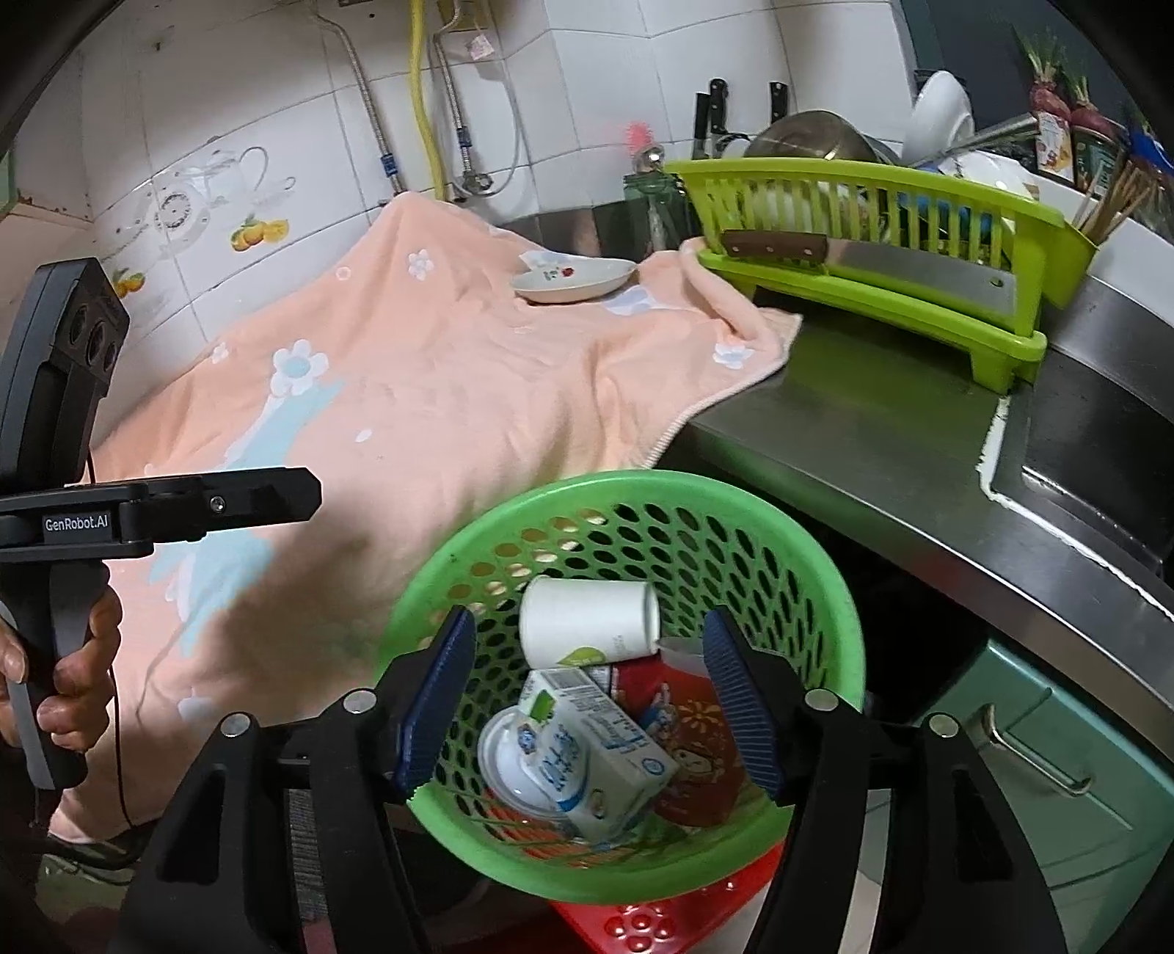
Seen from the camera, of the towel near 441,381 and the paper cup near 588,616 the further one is the towel.
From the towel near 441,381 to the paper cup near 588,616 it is 28.2 centimetres.
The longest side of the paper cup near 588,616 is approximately 9.5 centimetres.
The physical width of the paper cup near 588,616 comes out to 5.8 centimetres.
